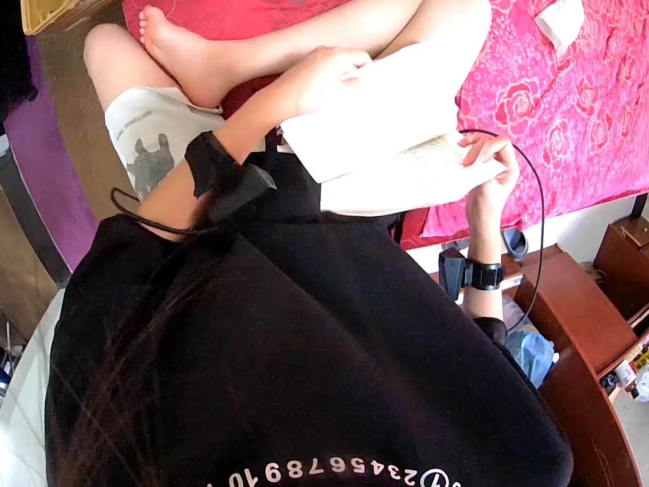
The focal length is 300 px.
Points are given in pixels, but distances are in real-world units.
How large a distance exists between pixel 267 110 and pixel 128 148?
10.08 inches

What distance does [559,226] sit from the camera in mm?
1234

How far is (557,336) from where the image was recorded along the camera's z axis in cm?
87.2

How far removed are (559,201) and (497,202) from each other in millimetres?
382

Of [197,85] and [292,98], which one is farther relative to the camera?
[197,85]

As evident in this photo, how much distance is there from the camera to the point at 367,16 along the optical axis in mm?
330

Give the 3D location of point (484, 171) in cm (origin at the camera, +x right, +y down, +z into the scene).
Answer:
(18.4, -7.9, 29.9)

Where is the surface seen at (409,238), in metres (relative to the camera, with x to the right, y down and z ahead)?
(0.187, -0.011, 0.641)

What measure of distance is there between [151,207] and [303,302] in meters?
0.19

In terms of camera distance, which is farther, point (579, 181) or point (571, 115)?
point (579, 181)

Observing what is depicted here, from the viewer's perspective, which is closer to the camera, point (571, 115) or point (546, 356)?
point (571, 115)

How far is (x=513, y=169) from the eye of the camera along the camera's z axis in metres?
0.29

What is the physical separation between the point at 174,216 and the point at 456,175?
31.4cm

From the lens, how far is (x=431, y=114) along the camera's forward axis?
38.6 cm

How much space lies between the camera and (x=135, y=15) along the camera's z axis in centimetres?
31.1

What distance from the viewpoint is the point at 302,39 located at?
35.6 cm

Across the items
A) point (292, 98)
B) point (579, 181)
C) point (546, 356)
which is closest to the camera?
point (292, 98)

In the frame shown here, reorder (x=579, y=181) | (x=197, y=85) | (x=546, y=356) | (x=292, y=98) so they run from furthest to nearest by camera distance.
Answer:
(x=546, y=356)
(x=579, y=181)
(x=197, y=85)
(x=292, y=98)

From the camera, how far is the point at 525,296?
3.517 feet

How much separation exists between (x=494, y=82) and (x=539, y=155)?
166 millimetres

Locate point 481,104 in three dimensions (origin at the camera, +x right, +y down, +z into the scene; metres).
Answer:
(0.267, -0.230, 0.413)

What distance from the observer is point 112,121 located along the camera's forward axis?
34.4 centimetres

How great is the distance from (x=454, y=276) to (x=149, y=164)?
456 millimetres
